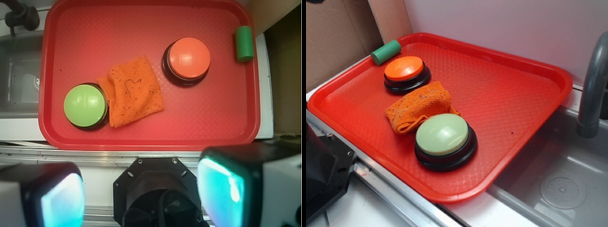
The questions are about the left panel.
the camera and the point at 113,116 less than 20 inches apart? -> yes
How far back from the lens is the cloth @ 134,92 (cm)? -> Close to 26.1 centimeters.
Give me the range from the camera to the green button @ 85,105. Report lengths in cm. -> Approximately 25.2 centimeters.
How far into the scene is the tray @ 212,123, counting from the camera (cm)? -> Roughly 29.2 centimeters.
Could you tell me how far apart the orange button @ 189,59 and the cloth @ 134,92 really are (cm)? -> Looks like 10.8 centimeters.
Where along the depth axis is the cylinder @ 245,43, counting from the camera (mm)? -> 275 millimeters.
